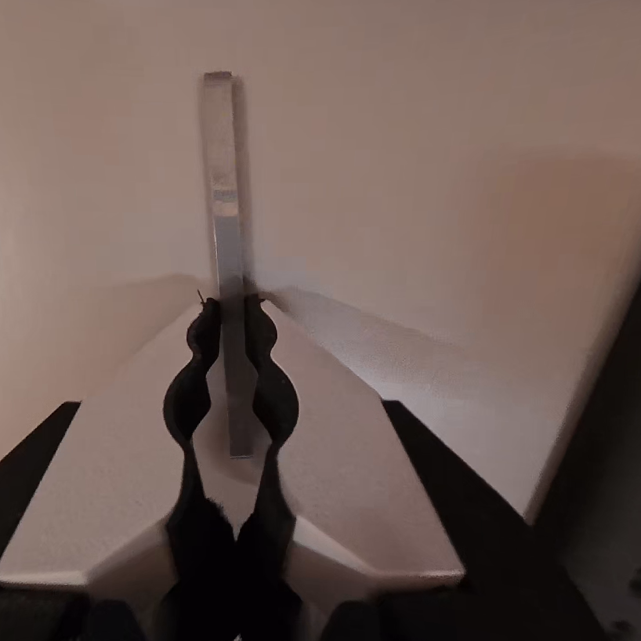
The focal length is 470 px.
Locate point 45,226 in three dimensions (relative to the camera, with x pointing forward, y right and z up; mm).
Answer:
(136, -86, 29)

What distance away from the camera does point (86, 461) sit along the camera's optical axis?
7.4 cm

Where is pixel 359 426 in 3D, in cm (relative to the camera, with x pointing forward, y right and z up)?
(9.1, 0.7, -2.1)

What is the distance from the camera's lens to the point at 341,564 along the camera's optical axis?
0.212 ft

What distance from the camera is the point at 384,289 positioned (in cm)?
16.0

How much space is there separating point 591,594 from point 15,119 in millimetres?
240

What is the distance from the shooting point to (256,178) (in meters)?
0.147

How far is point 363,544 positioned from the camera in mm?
68

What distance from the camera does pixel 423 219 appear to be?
0.159 m

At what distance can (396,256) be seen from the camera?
160mm

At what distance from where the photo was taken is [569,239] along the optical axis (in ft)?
0.556

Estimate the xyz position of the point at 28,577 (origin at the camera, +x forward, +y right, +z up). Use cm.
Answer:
(5.5, -4.0, -3.5)

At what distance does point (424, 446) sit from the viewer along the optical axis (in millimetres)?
88
